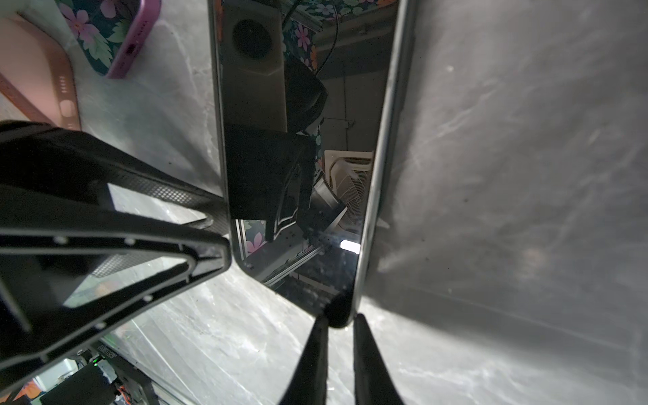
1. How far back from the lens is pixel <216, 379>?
The depth is 209 mm.
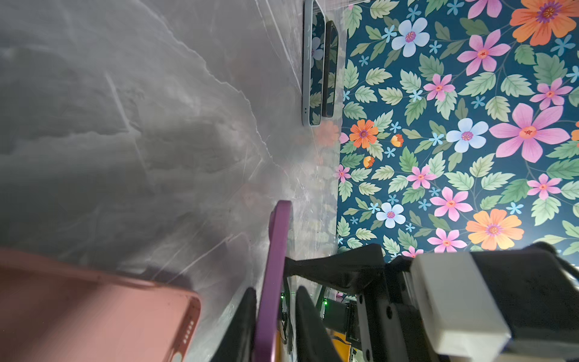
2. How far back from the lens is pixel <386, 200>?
The depth is 704 mm.
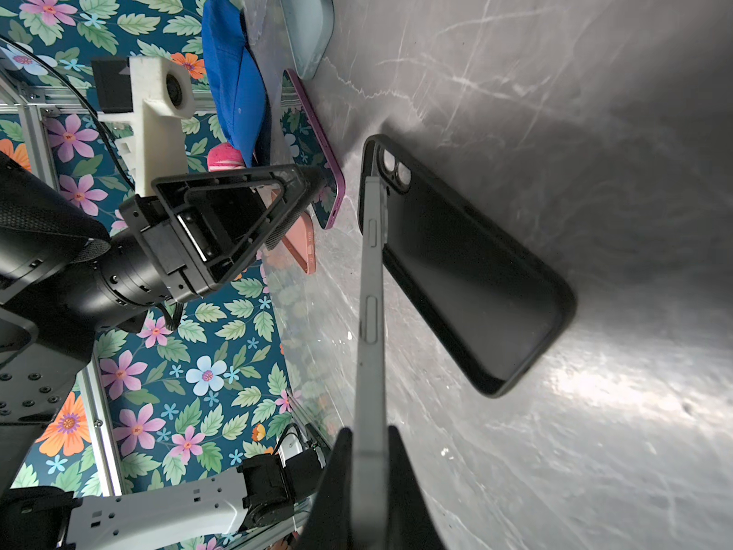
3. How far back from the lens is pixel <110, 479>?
The depth is 670 mm.
